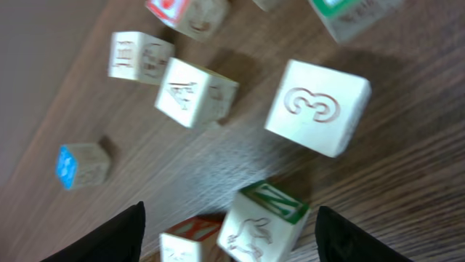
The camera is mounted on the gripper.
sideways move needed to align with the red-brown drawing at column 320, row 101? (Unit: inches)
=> right by 1.4
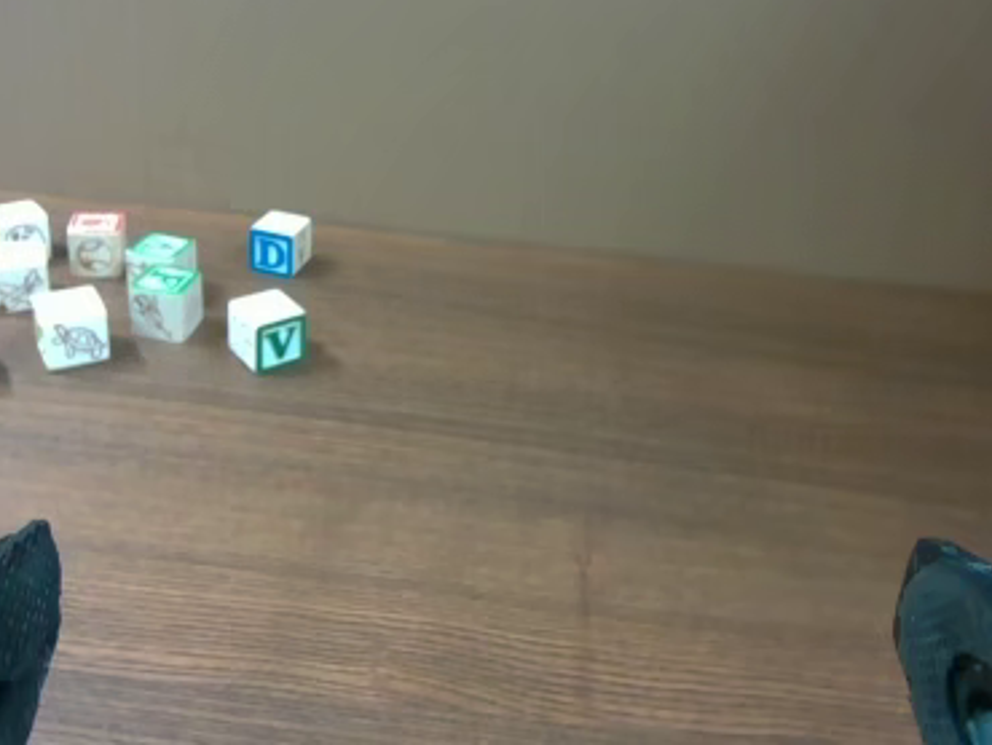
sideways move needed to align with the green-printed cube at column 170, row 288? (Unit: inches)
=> left by 6.5
